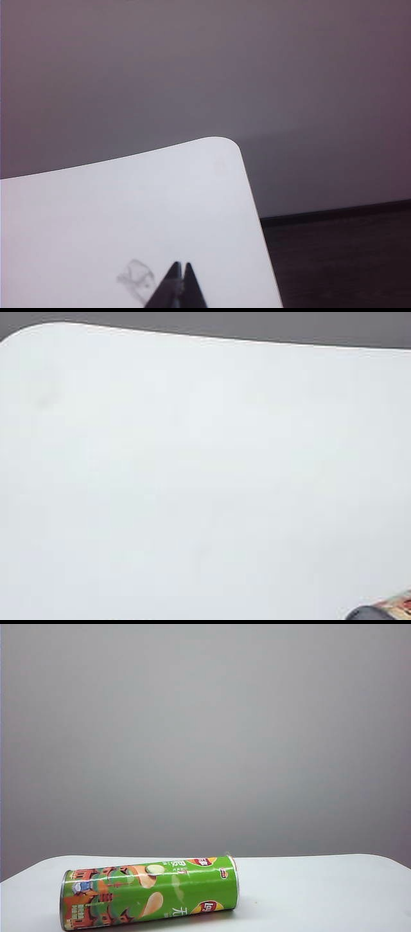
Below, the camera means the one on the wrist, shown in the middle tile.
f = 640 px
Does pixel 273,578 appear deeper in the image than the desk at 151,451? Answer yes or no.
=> no
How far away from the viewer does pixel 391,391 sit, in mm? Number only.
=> 453
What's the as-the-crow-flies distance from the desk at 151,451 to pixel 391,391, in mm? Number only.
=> 181
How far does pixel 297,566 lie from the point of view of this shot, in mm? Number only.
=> 342
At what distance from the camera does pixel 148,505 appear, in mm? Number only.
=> 360
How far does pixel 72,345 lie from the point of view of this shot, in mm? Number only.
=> 453
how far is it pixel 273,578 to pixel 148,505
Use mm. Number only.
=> 78
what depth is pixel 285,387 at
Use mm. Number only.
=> 445
